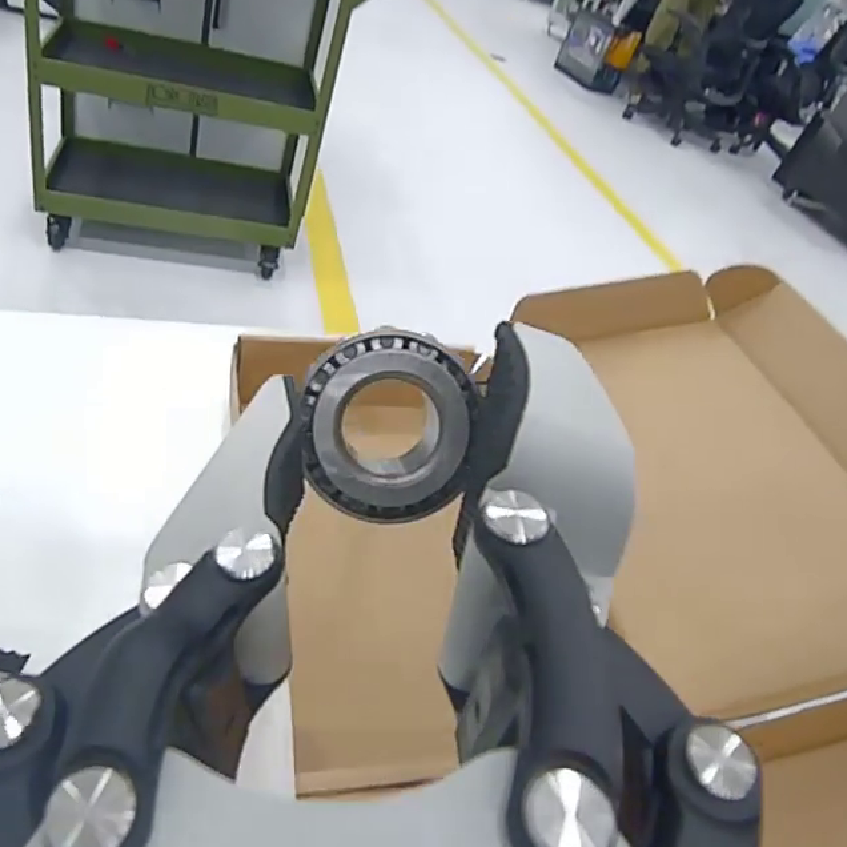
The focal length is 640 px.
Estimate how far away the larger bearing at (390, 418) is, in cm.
12.3
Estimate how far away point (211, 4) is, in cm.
151.5
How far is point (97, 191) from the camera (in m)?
1.527
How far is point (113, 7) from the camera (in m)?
1.505
